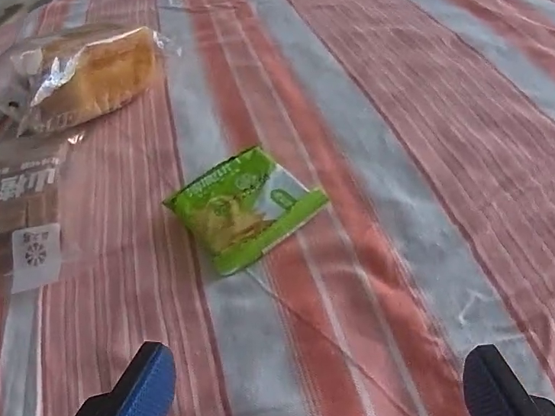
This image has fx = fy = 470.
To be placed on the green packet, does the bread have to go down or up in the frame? down
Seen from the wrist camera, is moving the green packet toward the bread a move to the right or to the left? left
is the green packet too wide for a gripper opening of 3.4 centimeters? yes
